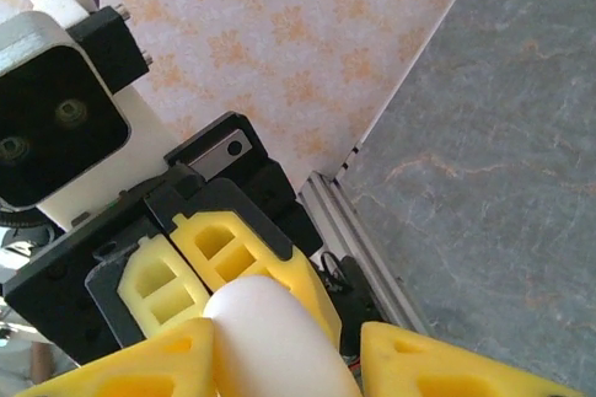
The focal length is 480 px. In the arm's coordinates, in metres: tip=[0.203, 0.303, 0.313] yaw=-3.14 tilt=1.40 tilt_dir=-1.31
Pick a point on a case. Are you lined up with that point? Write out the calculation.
Case: at (291, 377)
Where the gripper would land, going straight down: (298, 345)
Error right in the picture ~ 0.008 m
Error up in the picture ~ -0.010 m
Picture right, in the arm's axes = (cos(yaw), sin(yaw)) = (cos(-3.14), sin(-3.14)) = (-1.000, -0.002)
Picture up, in the arm's axes = (-sin(yaw), cos(yaw)) = (0.002, -1.000)
Move = error right * picture right + error up * picture up = 0.008 * (-1.000, -0.002) + (-0.010) * (0.002, -1.000) = (-0.008, 0.010) m
Target = tip + move = (0.203, 0.303) + (-0.008, 0.010) = (0.195, 0.313) m
Length of the move = sqrt((-0.008)**2 + 0.010**2) = 0.013 m
Lined up (within 0.02 m)? 0.013 < 0.02, so yes
